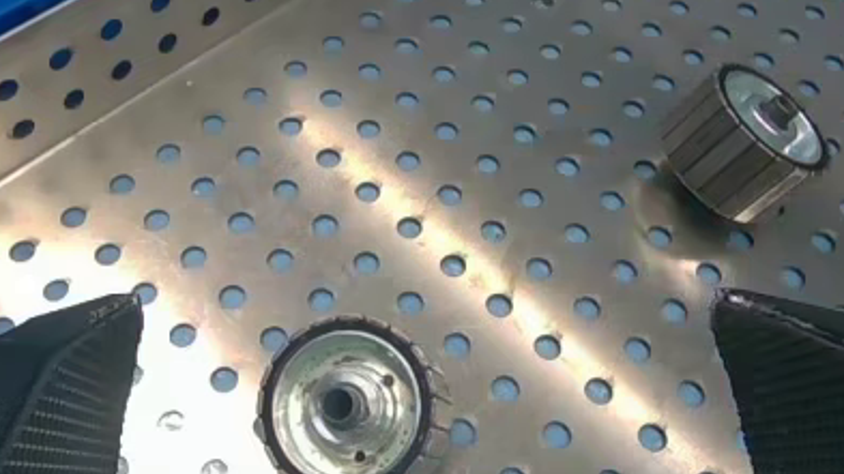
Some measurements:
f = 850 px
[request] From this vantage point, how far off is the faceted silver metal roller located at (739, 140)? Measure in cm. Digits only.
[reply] 22.2
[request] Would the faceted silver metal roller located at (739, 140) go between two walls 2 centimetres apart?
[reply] No.
